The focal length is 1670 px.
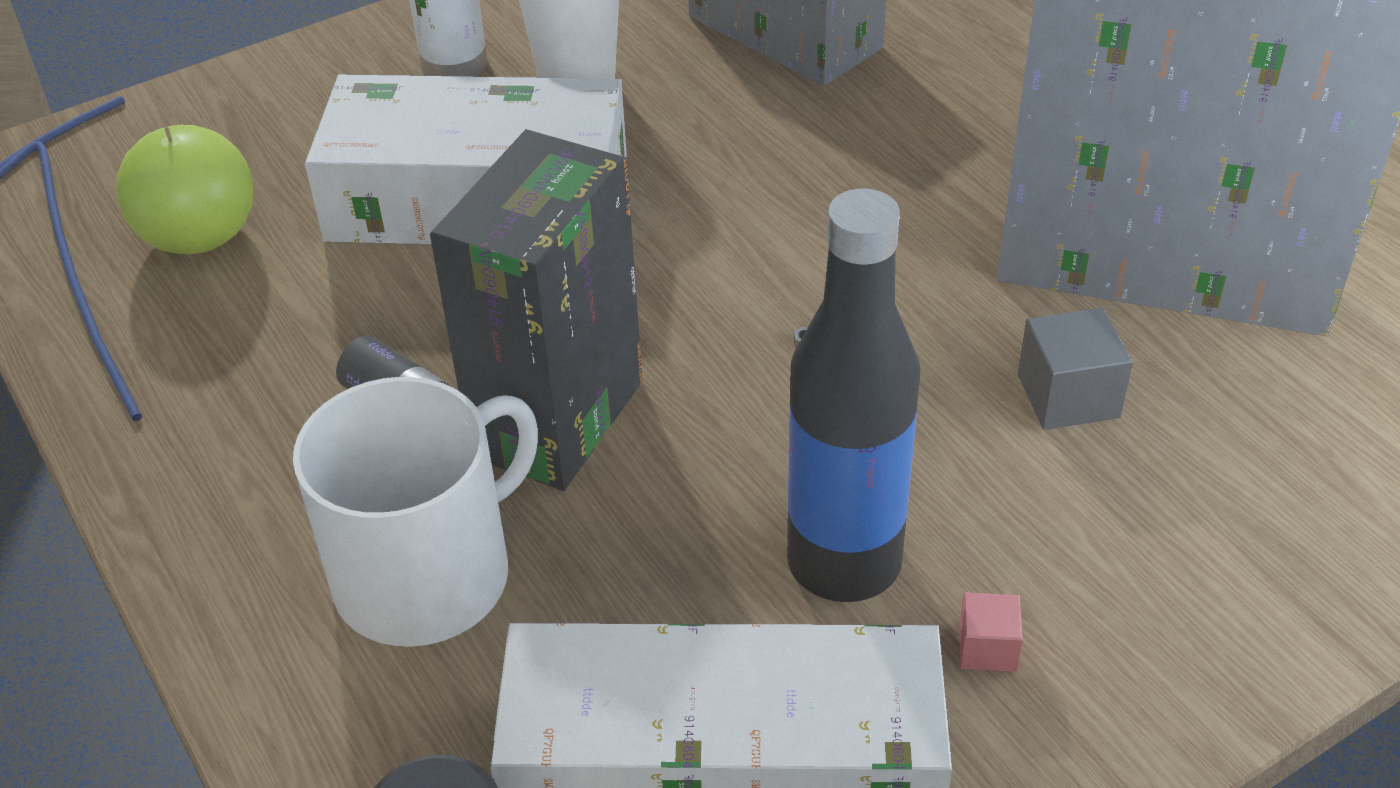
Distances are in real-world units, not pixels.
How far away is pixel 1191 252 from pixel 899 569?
0.269 metres

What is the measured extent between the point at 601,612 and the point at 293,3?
195.0 cm

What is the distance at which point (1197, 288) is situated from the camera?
0.977m

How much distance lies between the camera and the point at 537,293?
803 mm

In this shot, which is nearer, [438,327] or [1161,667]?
[1161,667]

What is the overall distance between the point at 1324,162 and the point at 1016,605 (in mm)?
303

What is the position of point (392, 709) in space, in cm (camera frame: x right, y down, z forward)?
(-14.9, 15.3, 81.0)

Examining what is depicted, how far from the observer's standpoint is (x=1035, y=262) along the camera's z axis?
998 millimetres

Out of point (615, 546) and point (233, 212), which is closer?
point (615, 546)

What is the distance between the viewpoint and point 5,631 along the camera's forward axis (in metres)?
1.735

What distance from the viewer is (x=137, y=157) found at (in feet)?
3.316

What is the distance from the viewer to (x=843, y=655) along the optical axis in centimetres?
74.8

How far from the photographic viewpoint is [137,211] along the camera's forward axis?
3.311 ft

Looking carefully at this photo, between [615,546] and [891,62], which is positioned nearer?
[615,546]

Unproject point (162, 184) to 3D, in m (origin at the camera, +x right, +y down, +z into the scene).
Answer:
(-0.323, -0.126, 1.000)

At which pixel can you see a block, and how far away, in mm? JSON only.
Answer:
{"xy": [1074, 368], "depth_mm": 899}

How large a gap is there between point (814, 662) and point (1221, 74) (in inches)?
15.22

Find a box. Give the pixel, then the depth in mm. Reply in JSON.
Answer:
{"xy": [437, 144], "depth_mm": 1024}

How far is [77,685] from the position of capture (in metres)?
1.684
